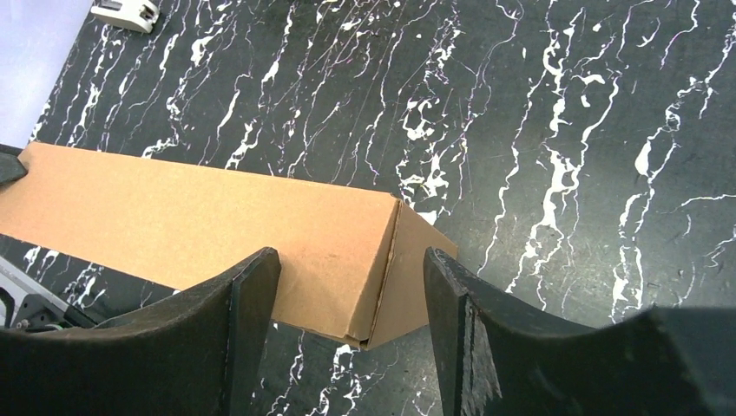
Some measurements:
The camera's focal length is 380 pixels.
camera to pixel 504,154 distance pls Around 320 millimeters.
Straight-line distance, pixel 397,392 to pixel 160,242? Roughly 225 millimeters in a straight line.
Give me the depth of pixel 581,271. Its depth is about 283 millimeters.
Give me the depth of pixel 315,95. About 399 millimeters.
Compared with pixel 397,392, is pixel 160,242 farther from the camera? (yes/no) no
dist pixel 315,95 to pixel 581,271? About 299 millimeters, straight-line.
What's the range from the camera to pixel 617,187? Looks like 287 millimeters.
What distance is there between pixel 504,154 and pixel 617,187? 88 millimeters or so.
